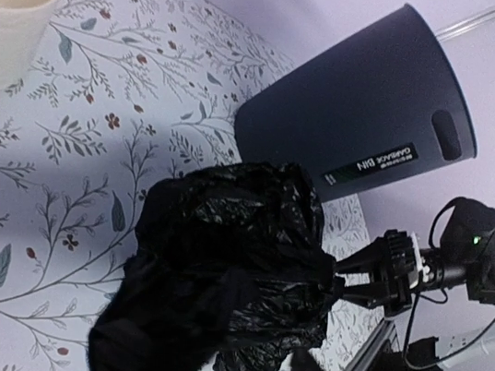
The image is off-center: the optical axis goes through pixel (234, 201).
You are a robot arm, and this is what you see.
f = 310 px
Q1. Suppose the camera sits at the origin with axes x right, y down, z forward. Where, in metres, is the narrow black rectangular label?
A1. (0.186, -0.052, 0.318)

